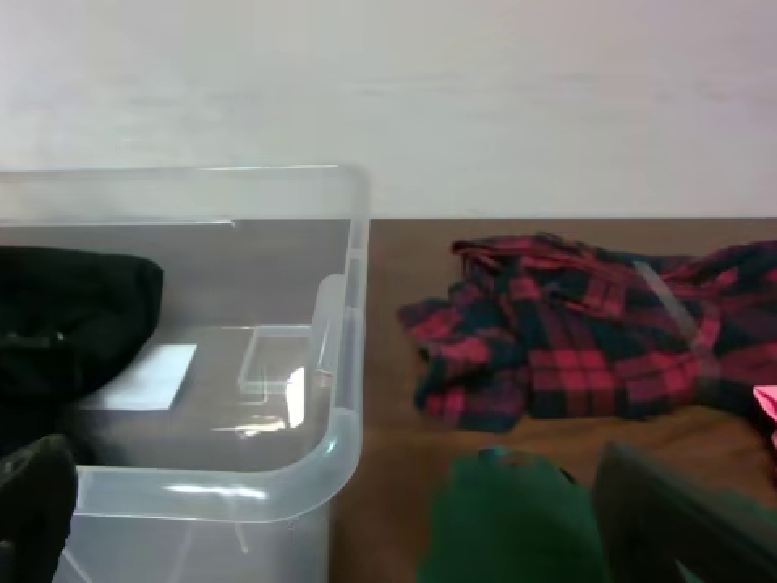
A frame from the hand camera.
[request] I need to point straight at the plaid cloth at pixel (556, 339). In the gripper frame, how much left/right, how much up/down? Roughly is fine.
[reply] Right by 14 centimetres, down by 10 centimetres
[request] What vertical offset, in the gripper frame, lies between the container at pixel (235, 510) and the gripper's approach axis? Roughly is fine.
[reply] Down by 3 centimetres
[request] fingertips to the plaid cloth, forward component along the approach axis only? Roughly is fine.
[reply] 22 centimetres
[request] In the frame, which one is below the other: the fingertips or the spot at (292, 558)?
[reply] The spot at (292, 558)
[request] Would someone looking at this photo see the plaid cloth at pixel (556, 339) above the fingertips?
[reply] Yes
